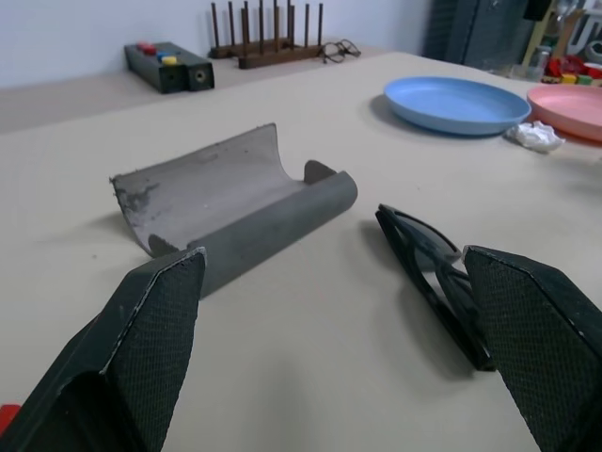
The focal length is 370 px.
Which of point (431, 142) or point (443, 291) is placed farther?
point (431, 142)

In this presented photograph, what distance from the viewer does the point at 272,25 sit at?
2.645 feet

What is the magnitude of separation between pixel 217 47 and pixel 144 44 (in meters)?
0.162

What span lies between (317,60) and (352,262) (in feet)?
2.023

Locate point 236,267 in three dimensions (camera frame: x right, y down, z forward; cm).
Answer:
(-4.0, 2.5, 23.5)

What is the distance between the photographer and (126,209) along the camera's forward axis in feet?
0.862

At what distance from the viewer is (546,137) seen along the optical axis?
0.428 m

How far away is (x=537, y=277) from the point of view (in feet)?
0.238

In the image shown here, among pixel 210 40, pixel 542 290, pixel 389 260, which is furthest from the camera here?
pixel 210 40

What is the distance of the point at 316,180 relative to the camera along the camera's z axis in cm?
32.3

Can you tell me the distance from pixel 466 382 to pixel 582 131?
42.4cm

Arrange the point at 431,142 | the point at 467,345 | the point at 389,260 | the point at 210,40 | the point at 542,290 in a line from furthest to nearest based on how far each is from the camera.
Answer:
the point at 210,40
the point at 431,142
the point at 389,260
the point at 467,345
the point at 542,290

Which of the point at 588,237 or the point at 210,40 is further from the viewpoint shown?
the point at 210,40

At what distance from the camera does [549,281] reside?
7.1 centimetres

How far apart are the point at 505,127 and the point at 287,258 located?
0.352 meters

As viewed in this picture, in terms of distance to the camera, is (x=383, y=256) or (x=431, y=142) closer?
(x=383, y=256)

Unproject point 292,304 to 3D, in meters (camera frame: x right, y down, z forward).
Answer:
(-0.005, 0.045, 0.219)

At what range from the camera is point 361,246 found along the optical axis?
0.265 metres

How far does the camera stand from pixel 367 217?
0.295 meters

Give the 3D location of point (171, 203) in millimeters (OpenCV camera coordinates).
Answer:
(-97, -19, 280)

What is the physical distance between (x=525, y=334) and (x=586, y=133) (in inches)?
19.61

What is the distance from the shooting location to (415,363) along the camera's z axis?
0.187 meters
